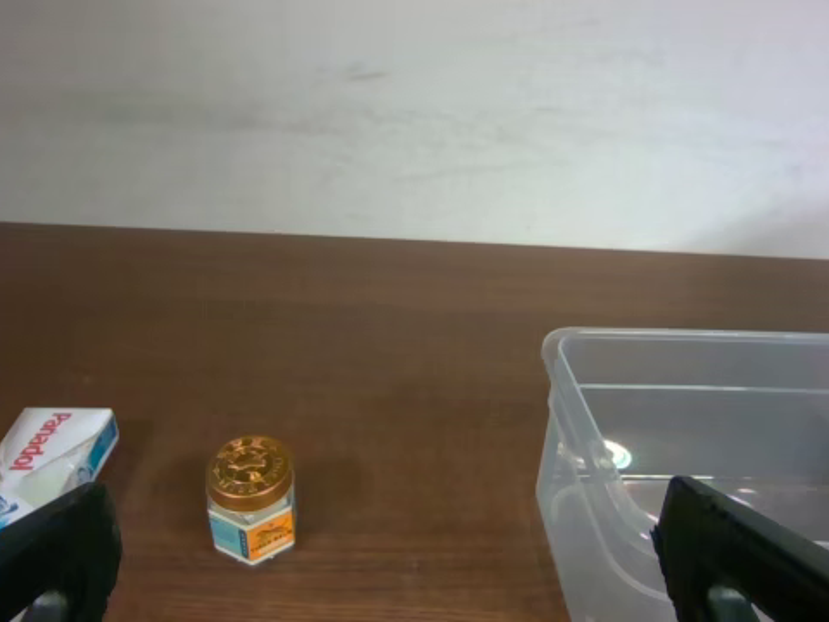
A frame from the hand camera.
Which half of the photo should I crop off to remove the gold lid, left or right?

Left

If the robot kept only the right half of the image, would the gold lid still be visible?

No

